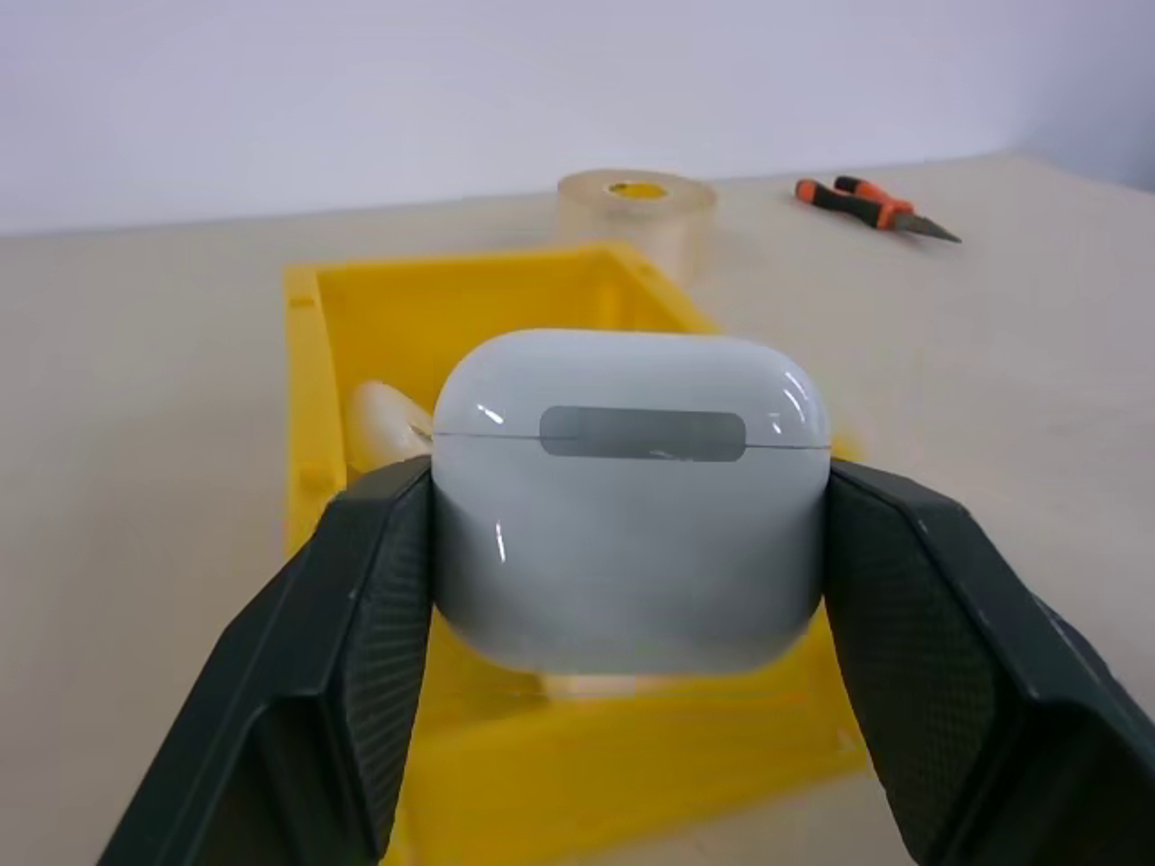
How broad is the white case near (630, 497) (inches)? My estimate is 1.9 in.
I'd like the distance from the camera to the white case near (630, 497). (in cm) Its depth is about 8.7 cm.
